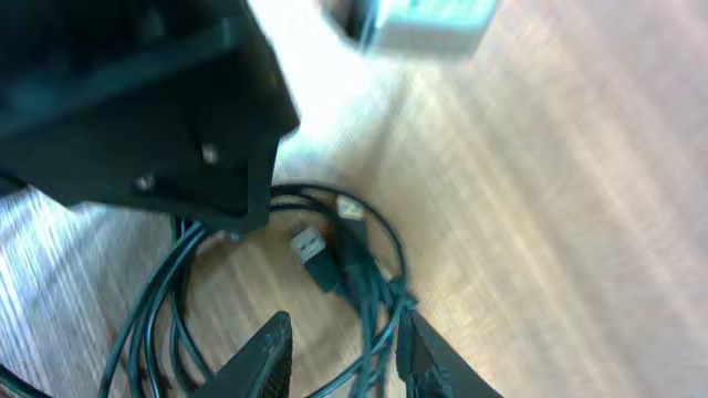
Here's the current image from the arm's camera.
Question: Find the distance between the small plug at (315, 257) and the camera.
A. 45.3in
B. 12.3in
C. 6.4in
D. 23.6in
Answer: C. 6.4in

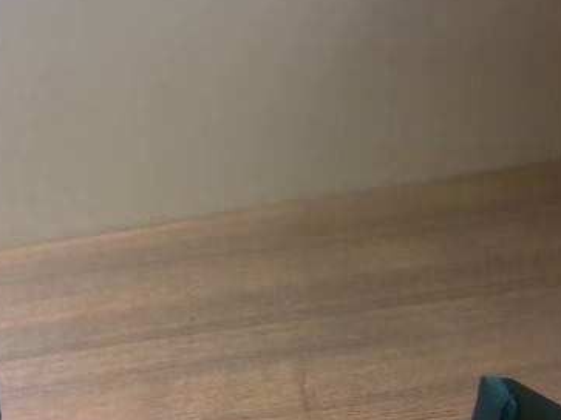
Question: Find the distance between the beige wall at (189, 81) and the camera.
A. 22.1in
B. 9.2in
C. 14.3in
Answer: A. 22.1in

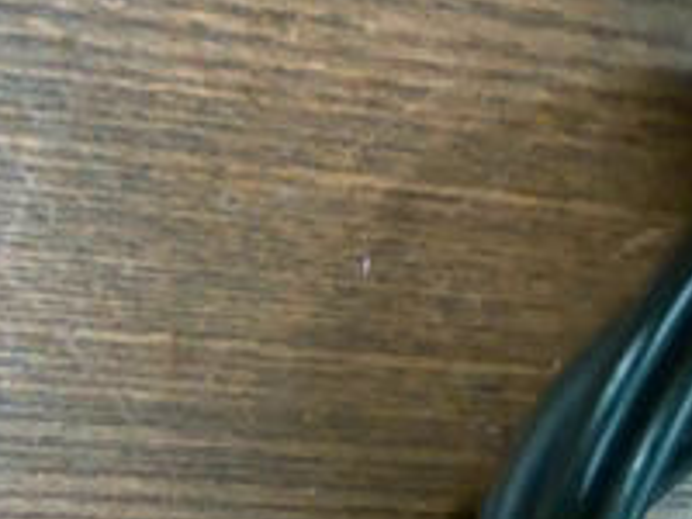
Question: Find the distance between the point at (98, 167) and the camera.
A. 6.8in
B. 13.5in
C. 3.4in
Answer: C. 3.4in

